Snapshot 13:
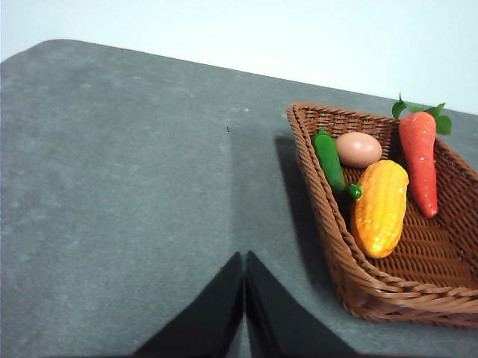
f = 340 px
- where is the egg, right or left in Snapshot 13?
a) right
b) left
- a
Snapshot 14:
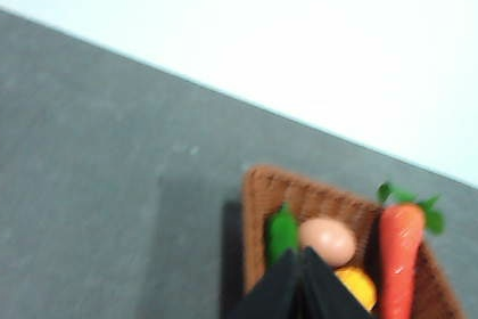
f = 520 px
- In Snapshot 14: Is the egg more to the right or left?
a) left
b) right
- b
